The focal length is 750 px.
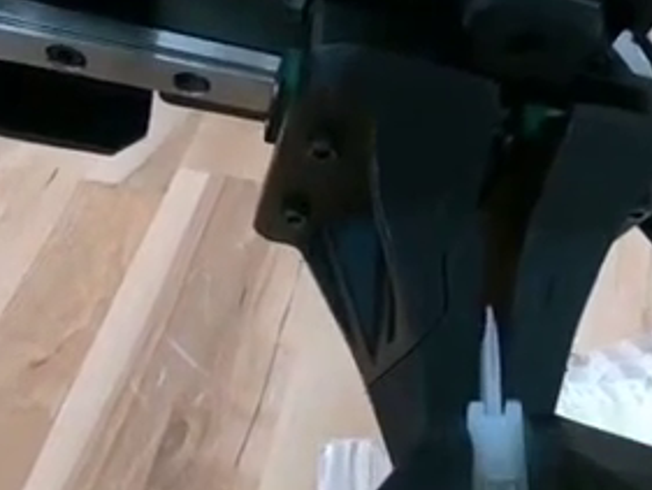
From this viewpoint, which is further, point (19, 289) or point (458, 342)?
point (19, 289)

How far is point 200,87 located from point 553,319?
0.074 m

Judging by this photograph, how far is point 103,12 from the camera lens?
13.3 centimetres

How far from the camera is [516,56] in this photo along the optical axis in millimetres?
127

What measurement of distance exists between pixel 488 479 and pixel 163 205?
0.322 meters

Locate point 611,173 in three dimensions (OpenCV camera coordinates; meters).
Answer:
(0.048, -0.012, 0.122)

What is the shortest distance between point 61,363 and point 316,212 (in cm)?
22.4

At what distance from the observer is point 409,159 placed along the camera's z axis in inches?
4.70

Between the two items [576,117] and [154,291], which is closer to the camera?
[576,117]

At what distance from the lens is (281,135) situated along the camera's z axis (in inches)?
5.07

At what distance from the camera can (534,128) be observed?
0.432 feet

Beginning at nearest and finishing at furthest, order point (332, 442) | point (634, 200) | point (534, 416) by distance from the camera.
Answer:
point (534, 416)
point (634, 200)
point (332, 442)

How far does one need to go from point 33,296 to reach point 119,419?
0.259 ft

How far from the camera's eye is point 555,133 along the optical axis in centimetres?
12.3

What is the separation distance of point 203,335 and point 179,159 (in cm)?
11.7

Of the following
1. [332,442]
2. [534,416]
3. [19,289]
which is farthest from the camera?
[19,289]

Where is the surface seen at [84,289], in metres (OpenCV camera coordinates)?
(-0.109, 0.021, 0.359)

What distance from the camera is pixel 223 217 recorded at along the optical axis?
392 mm

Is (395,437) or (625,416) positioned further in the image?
(625,416)

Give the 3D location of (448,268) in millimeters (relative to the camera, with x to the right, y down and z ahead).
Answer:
(20, 4, 120)

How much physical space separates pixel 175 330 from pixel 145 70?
0.732 ft

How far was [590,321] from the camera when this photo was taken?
0.354 meters

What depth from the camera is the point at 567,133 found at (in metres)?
0.120
